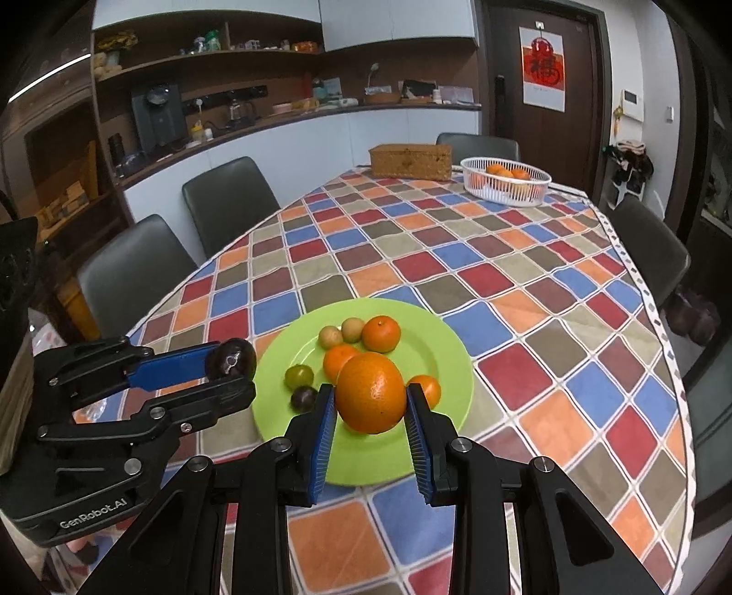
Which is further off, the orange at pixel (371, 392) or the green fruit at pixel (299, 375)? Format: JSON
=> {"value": "green fruit"}
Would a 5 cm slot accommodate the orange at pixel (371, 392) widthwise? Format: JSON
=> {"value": true}
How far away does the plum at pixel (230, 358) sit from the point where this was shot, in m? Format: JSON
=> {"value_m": 0.125}
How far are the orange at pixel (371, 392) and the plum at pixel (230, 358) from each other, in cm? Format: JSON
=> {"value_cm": 7.2}
